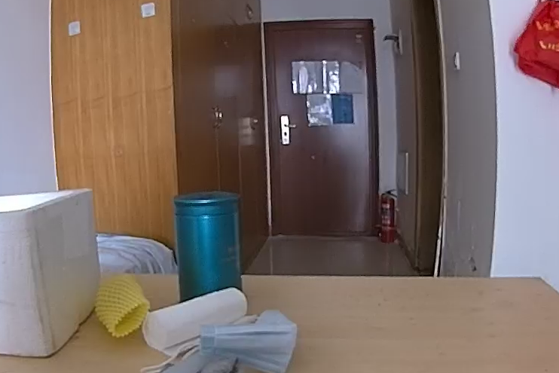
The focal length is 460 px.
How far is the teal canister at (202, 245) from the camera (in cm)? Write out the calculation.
Actual span ≈ 8.1 cm
Edge pixels: (175, 247), (240, 244)
Span in the image = √((240 − 175)² + (247 − 244)²) = 65 px
Distance = focal length × actual span ÷ span in the image = 460 × 8.1 ÷ 65 = 57.3 cm
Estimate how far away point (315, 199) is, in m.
4.203
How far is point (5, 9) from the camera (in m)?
1.490
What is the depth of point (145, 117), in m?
1.830
